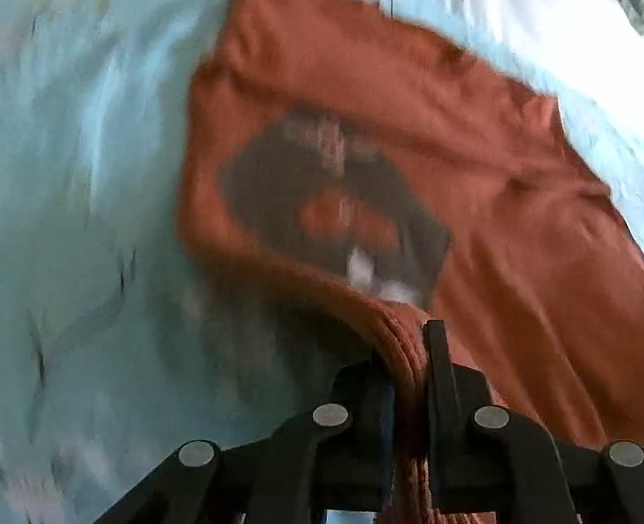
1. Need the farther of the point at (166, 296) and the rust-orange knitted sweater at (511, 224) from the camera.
The rust-orange knitted sweater at (511, 224) is more distant.
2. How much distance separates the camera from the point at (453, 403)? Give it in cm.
Looks like 8.5 cm.
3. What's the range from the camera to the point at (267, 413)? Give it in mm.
Maybe 178 mm.
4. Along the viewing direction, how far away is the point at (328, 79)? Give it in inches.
Depth: 13.9 in.
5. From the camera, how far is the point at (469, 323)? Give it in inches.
I'd estimate 10.1 in.
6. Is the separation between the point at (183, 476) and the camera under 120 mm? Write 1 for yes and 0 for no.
1
